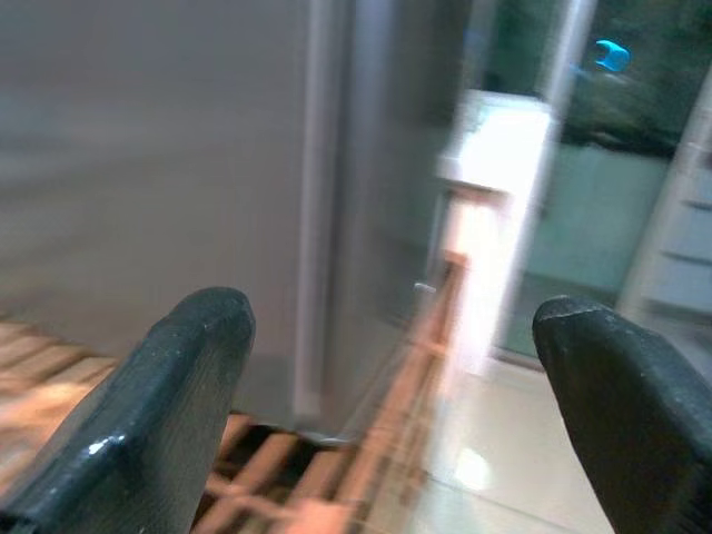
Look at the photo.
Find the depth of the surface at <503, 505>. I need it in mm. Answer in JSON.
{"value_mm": 977}
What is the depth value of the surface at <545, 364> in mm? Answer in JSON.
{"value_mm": 96}
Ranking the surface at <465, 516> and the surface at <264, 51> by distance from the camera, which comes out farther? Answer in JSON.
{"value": "surface at <465, 516>"}
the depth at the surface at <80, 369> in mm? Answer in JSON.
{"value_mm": 429}
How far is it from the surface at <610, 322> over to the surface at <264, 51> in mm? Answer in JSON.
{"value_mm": 241}
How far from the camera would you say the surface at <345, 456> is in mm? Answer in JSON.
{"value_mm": 383}
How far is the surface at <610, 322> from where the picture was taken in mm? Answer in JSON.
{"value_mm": 81}
